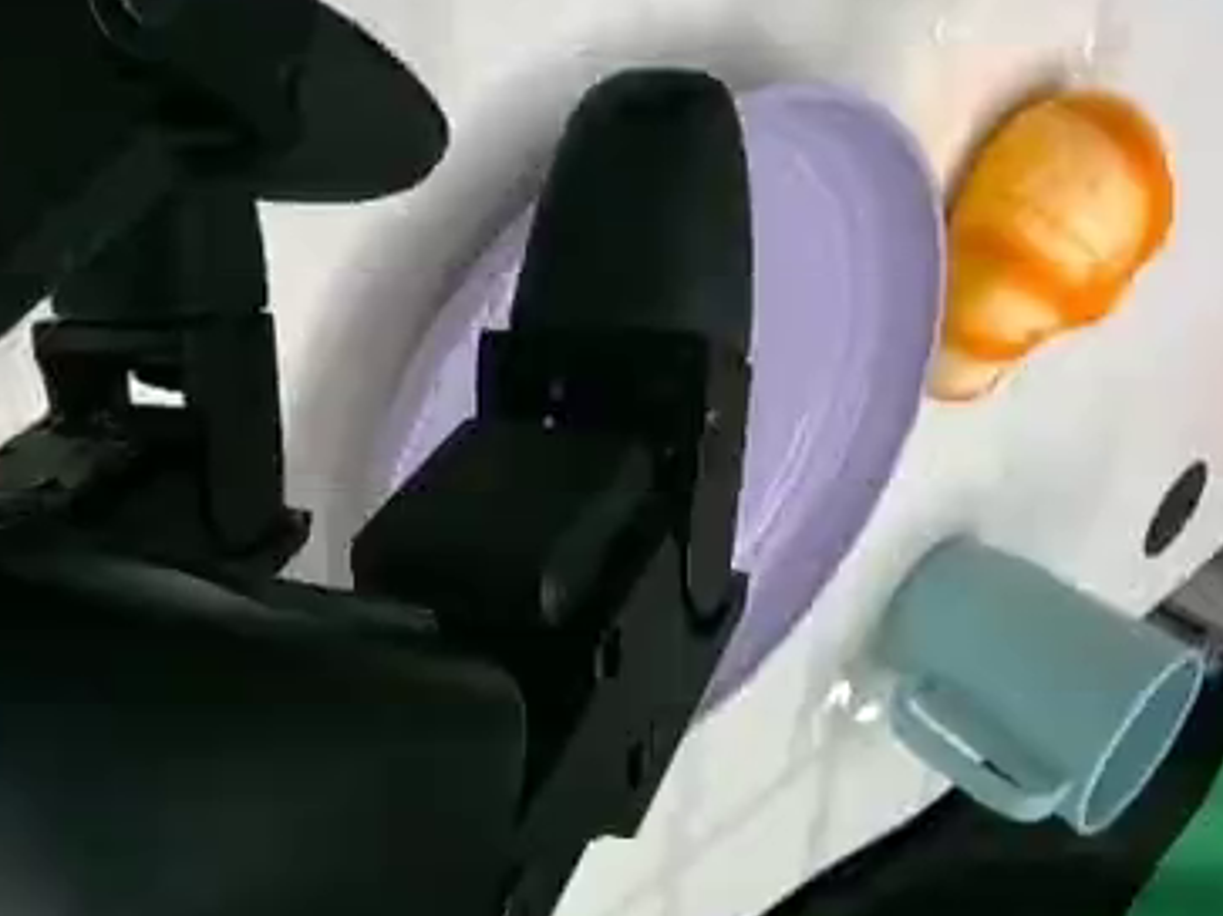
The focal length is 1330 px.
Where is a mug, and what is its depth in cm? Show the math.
Location: (1039, 698)
Edge pixels: (882, 620), (1161, 763)
Size in pixels = sqrt((1161 - 882)**2 + (763 - 620)**2) = 314 px
Physical size ~ 11.5 cm
Distance = focal length * physical size / size in pixels = 1330 * 11.5 / 314 = 48.7 cm
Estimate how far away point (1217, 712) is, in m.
1.108
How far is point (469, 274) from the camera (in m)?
0.262
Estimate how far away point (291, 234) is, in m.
0.247
